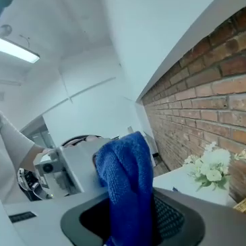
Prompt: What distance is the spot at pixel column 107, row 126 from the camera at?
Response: approx. 2.39m

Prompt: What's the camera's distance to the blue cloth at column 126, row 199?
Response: approx. 0.07m

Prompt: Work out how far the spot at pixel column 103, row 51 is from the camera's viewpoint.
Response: approx. 2.21m

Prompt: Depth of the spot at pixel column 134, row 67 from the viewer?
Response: approx. 0.92m

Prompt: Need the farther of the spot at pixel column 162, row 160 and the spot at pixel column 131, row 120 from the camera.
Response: the spot at pixel column 131, row 120

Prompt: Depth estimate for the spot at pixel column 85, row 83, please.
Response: approx. 2.32m

